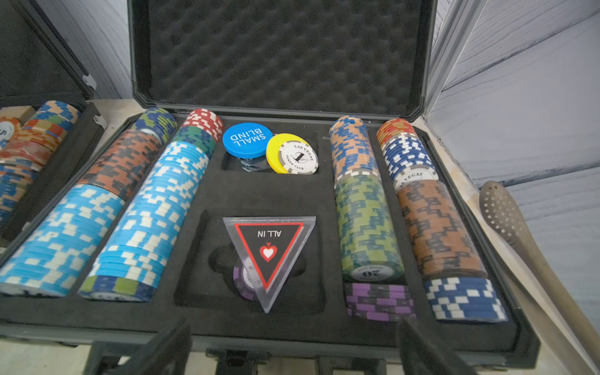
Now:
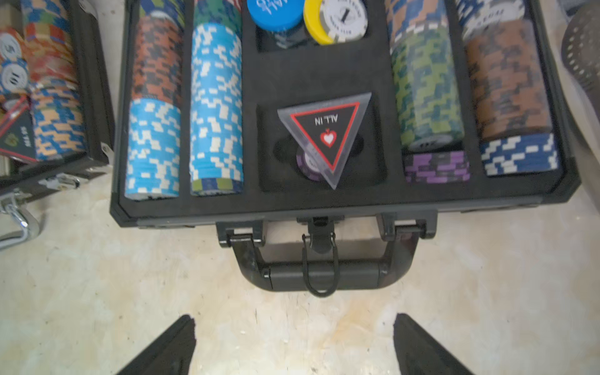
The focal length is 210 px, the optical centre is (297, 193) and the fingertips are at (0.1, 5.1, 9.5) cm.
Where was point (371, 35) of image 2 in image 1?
[319, 173]
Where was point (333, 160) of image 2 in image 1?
[268, 277]
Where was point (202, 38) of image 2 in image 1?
[171, 149]
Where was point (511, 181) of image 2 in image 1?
[464, 331]
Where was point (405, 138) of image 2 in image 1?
[345, 263]
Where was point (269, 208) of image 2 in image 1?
[173, 329]
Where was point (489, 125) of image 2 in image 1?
[427, 262]
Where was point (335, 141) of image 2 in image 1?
[274, 256]
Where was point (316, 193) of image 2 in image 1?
[241, 316]
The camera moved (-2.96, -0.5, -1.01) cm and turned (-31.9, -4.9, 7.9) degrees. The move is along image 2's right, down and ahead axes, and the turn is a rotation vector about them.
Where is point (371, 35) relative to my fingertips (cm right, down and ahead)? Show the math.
Same point in image 1: (319, 173)
Lens distortion: small
Corrected for the turn = (319, 173) rotated by (31.9, 4.9, -7.9) degrees = (332, 26)
Disparity in x = 332 - 371 = -39 px
Pixels from centre = 332 - 297 = 35 px
Depth = (focal length * move right - pixels from centre * move ahead) / disparity = (210 * (-2.96) - 35 * (-1.01)) / (-39) = (-621.6 - (-35.35)) / (-39) = -586.25 / (-39) = 15.0 cm
Right of the camera: about 5.3 cm
Down from the camera: about -10.5 cm
From the fingertips = (right, down, depth) - fingertips = (5.3, -10.5, 15.0) - (0.1, 5.1, 9.5) = (5.2, -15.6, 5.5) cm
Between the fingers? no
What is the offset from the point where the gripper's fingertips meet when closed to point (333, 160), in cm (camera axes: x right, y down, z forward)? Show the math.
Same point in image 1: (268, 277)
Lens distortion: small
Corrected for the turn = (268, 277) rotated by (31.9, 4.9, -7.9) degrees = (291, 157)
Disparity in x = 291 - 333 = -42 px
Pixels from centre = 291 - 297 = -6 px
Depth = (focal length * move right - pixels from centre * move ahead) / disparity = (210 * (-2.96) - (-6) * (-1.01)) / (-42) = (-621.6 - 6.06) / (-42) = -627.66 / (-42) = 14.9 cm
Right of the camera: about 2.6 cm
Down from the camera: about -2.2 cm
From the fingertips = (right, down, depth) - fingertips = (2.6, -2.2, 14.9) - (0.1, 5.1, 9.5) = (2.5, -7.3, 5.4) cm
Between the fingers? no
